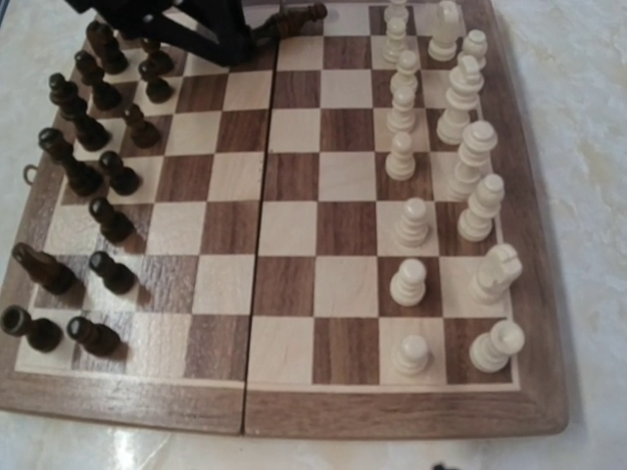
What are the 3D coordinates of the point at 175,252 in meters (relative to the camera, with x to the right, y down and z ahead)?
(-0.067, 0.009, 0.248)

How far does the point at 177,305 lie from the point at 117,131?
123 mm

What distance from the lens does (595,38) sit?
0.328 meters

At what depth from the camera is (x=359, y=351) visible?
8.63 inches

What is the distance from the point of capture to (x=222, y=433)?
0.683 ft

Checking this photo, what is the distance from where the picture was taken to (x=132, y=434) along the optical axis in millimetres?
234

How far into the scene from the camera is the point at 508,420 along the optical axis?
0.657 ft

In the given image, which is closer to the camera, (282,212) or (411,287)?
(411,287)

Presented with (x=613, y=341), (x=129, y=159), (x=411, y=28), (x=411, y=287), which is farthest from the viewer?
(x=411, y=28)

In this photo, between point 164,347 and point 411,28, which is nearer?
point 164,347

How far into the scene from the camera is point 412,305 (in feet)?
0.742

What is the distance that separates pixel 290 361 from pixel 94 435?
0.113m

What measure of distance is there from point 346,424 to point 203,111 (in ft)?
0.630

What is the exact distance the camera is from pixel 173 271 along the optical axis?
244 mm

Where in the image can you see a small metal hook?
[29, 175]

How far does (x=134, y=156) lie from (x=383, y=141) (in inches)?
5.59

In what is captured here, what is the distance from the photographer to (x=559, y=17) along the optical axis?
13.39 inches

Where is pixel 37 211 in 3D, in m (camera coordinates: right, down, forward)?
(-0.157, -0.013, 0.268)
